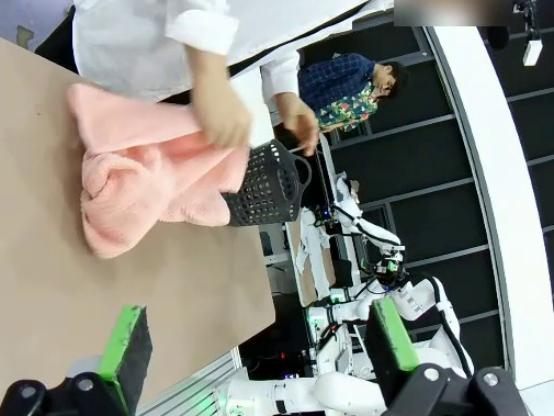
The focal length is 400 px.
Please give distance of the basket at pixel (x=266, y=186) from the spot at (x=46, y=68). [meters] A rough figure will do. Roughly 0.61 m.
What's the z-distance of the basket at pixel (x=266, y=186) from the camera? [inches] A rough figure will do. Roughly 40 in.
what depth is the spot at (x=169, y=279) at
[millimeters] Roughly 792 mm.
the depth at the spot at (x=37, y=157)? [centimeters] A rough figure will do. Roughly 51 cm.
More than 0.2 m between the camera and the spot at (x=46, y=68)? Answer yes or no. Yes.
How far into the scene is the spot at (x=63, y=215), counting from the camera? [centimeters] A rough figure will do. Roughly 54 cm.
